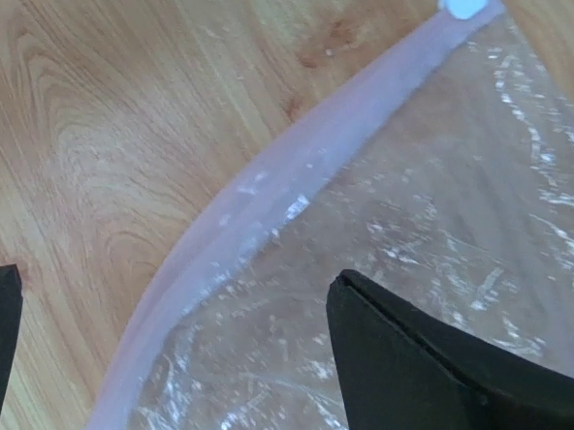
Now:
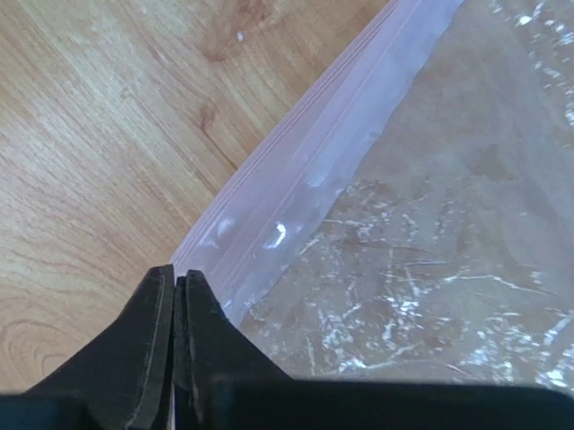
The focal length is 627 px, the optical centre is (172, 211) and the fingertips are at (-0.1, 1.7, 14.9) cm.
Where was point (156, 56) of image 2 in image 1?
[265, 56]
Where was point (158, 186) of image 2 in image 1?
[248, 149]
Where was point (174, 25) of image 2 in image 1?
[282, 36]
